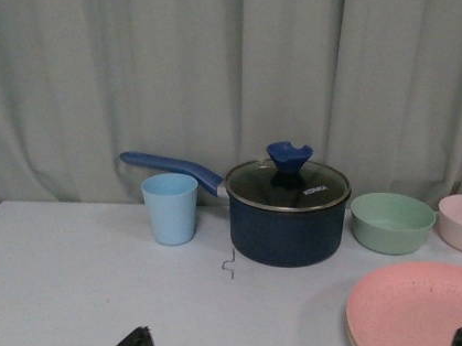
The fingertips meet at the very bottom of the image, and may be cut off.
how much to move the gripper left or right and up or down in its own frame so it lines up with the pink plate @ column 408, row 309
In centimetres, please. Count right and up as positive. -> [16.9, -24.8]
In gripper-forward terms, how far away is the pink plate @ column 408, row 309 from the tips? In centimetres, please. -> 31.4
